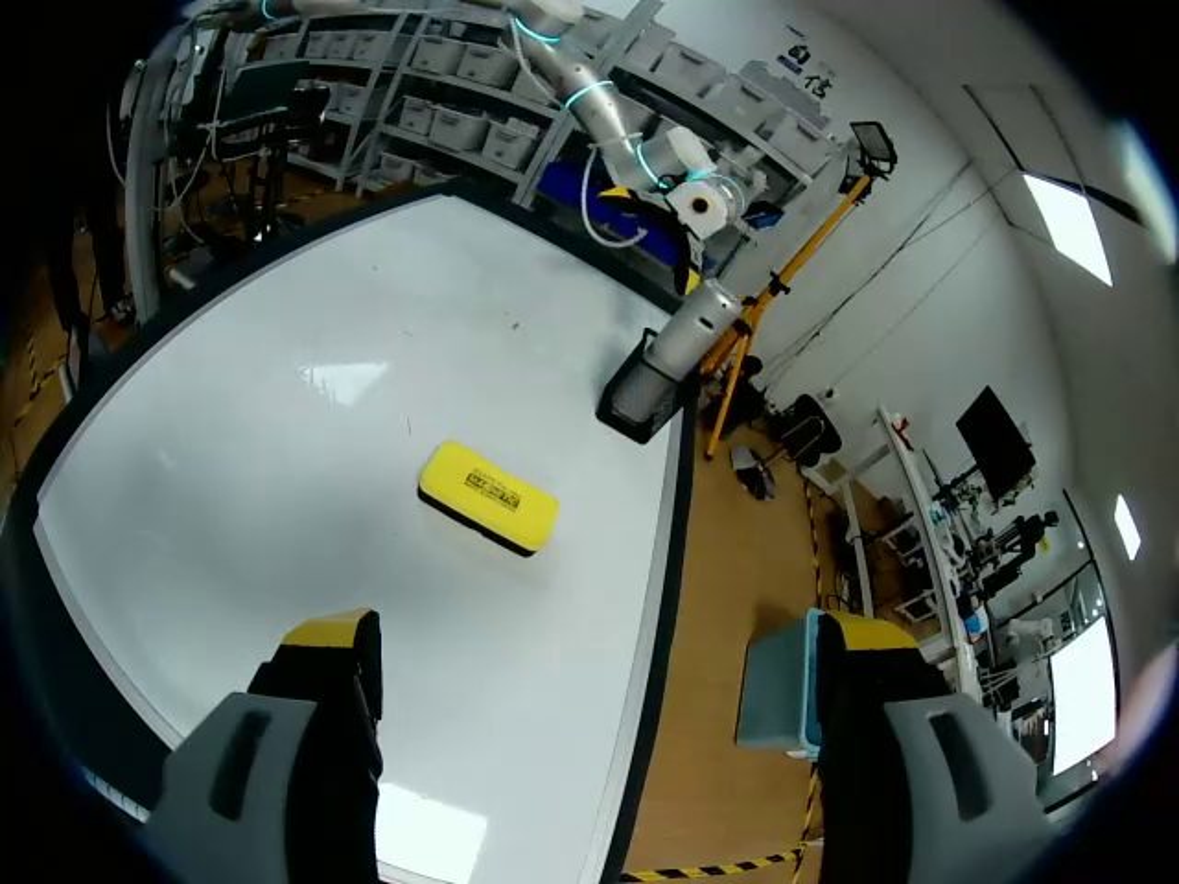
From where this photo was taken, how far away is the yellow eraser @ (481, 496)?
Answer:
That's 29.0 centimeters.
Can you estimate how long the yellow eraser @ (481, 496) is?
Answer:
Roughly 11.2 centimeters at its longest.
